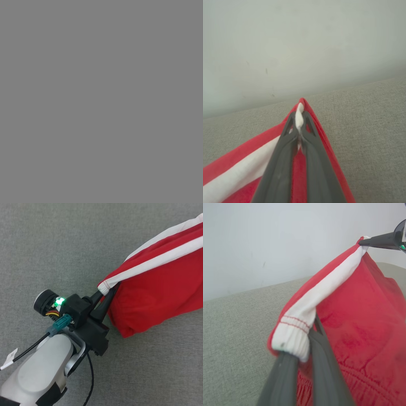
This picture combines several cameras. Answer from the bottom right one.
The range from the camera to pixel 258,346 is 0.172 m.
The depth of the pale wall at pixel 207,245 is 0.345 m.
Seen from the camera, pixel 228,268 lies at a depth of 0.397 m.
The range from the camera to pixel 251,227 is 0.381 m.
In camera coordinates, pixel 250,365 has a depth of 0.150 m.
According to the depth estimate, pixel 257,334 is 0.189 m from the camera.
